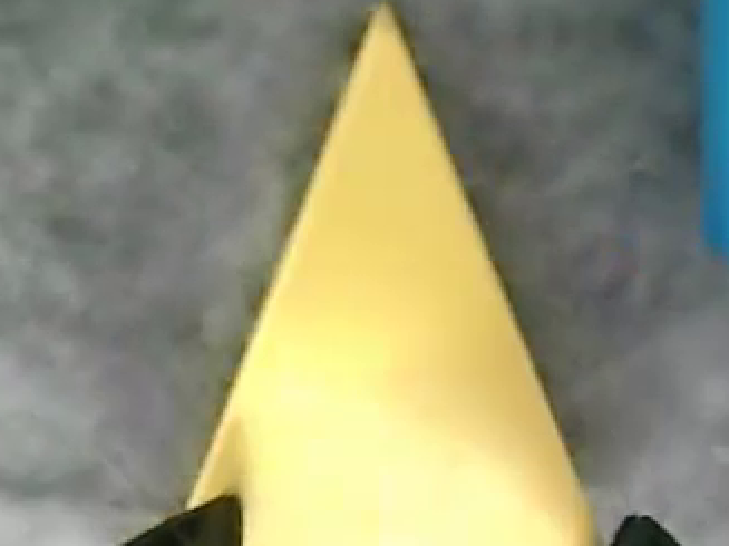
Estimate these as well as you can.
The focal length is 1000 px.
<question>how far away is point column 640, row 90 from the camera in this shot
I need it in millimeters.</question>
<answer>105 millimeters</answer>
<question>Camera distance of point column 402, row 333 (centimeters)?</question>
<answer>10.9 centimeters</answer>
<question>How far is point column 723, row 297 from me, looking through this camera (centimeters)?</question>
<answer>11.5 centimeters</answer>
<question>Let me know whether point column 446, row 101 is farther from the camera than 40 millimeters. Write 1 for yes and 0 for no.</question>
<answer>1</answer>
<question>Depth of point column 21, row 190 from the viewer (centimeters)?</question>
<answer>10.3 centimeters</answer>
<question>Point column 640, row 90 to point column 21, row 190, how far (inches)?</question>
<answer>2.5 inches</answer>
